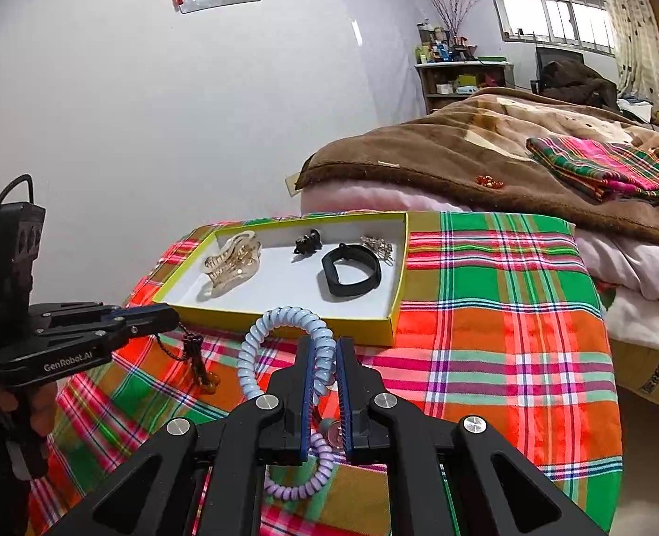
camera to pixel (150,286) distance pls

39 cm.

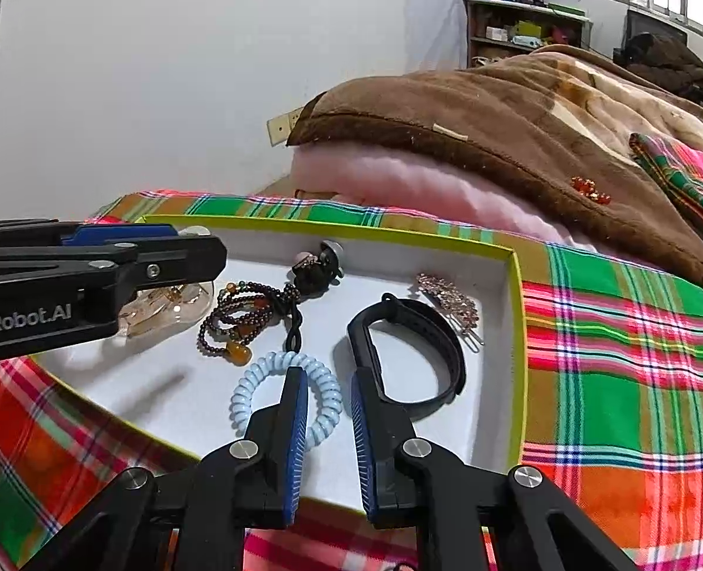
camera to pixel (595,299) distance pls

20 cm.

